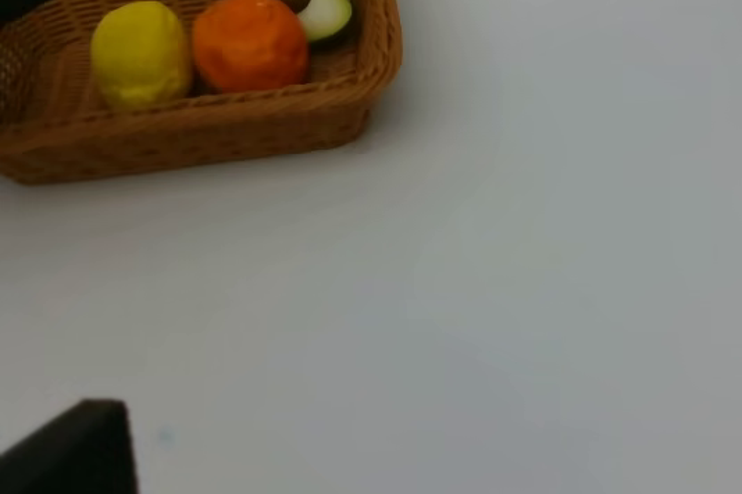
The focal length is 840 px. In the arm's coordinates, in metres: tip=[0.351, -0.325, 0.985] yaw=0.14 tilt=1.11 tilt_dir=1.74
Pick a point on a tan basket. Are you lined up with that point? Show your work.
Tan basket: pixel (210, 124)
Going straight down, the gripper lands: below the image
Offset right in the image ≈ -0.149 m
Offset up in the image ≈ 0.311 m
Image right, in the arm's axes = (cos(yaw), sin(yaw)) = (cos(0.14), sin(0.14)) = (0.990, 0.140)
Image up, in the arm's axes = (-sin(yaw), cos(yaw)) = (-0.140, 0.990)
Move = offset right × image right + offset up × image up = -0.149 × (0.990, 0.140) + 0.311 × (-0.140, 0.990) = (-0.191, 0.287) m
New position = tip + move = (0.351, -0.325) + (-0.191, 0.287) = (0.160, -0.038) m
Length of the move = √((-0.191)² + 0.287²) = 0.345 m
Lined up (within 0.02 m)? 0.345 ≥ 0.02, so no
